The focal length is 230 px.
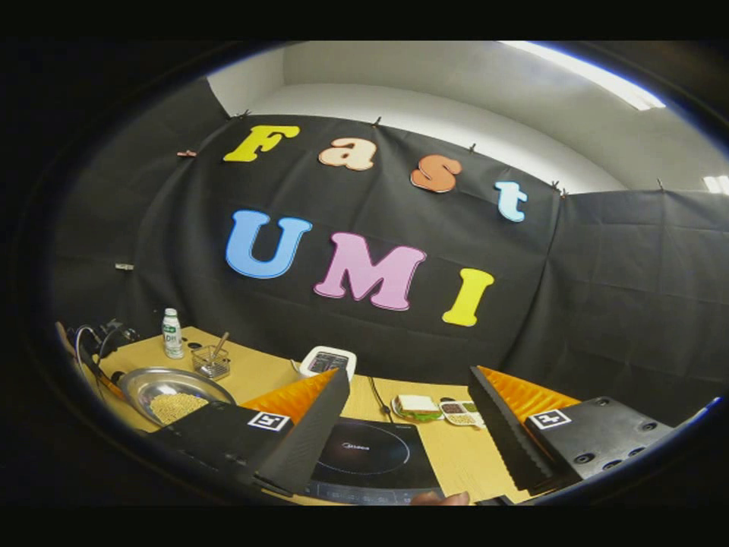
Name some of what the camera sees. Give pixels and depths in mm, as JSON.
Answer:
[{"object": "small divided dish", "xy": [460, 412], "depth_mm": 566}, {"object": "sandwich", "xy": [414, 406], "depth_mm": 521}]

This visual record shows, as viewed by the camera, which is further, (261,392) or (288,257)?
(288,257)

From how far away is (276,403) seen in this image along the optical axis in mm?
89

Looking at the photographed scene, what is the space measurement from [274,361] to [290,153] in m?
0.981

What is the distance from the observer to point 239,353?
2.414 feet

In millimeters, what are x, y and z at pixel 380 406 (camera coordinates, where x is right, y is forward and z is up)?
(30, 577, -448)

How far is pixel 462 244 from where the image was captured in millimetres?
849

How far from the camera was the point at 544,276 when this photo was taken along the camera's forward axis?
0.841m

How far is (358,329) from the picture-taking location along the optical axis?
33.07 inches

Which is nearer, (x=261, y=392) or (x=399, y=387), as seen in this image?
(x=261, y=392)

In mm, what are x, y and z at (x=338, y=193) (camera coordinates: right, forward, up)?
(-115, 849, 356)

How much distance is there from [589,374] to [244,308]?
146.9cm

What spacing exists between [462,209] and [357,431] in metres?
0.945

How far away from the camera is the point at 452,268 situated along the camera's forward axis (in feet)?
2.781

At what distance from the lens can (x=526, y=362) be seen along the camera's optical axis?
78.4cm

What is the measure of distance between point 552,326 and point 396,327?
0.735 meters

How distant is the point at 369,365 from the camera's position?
33.21 inches
